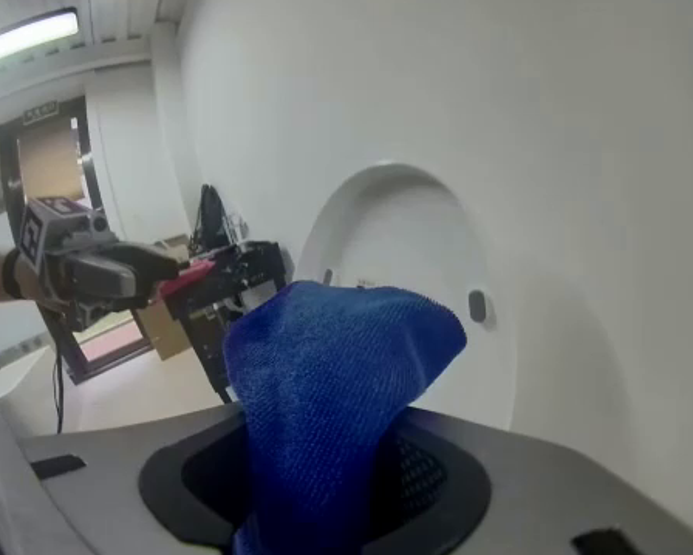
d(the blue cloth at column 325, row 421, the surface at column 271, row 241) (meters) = 0.984
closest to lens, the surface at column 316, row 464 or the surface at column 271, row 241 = surface at column 316, row 464
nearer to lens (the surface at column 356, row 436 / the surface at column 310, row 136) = surface at column 356, row 436
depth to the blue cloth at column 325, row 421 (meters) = 0.068
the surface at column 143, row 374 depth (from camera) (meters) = 1.648
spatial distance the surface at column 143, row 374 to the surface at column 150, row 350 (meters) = 0.496
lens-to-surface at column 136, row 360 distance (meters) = 1.864
